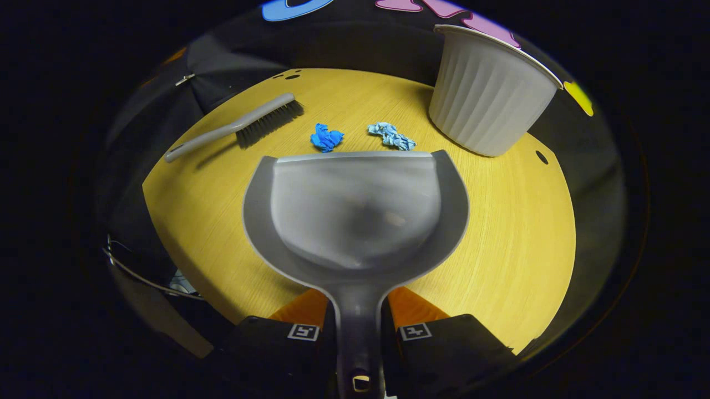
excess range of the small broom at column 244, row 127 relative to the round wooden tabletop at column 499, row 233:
1.5 in
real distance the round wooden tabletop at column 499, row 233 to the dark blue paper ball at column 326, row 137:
11.5 in
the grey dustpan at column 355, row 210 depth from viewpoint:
6.7 in
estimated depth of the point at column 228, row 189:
8.5 in
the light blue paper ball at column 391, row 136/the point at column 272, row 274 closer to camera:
the point at column 272, row 274
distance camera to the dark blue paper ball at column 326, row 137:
9.4 in
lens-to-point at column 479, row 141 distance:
8.6 in
